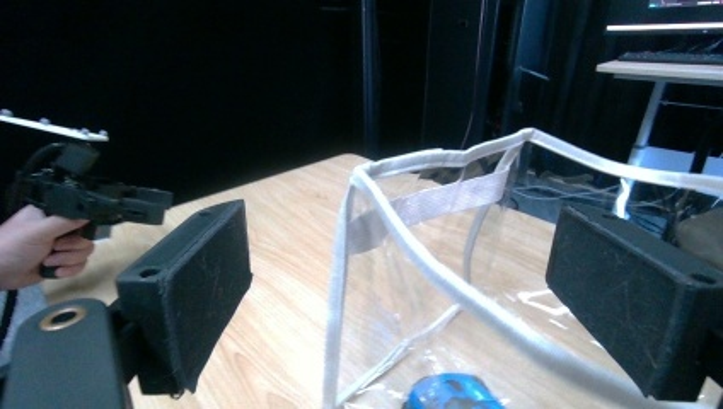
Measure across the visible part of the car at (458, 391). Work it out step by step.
Actual size ≈ 6.3 cm
Endpoints: (410, 391), (490, 391)
Apparent size = 490 - 410 = 80 px
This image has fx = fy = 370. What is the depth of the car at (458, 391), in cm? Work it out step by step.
Distance = focal length * actual size / apparent size = 370 * 6.3 / 80 = 29.1 cm
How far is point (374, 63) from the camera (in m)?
1.56
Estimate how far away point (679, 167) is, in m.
1.50
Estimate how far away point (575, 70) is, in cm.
192.4
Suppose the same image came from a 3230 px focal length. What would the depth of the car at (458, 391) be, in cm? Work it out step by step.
Distance = focal length * actual size / apparent size = 3230 * 6.3 / 80 = 254.4 cm
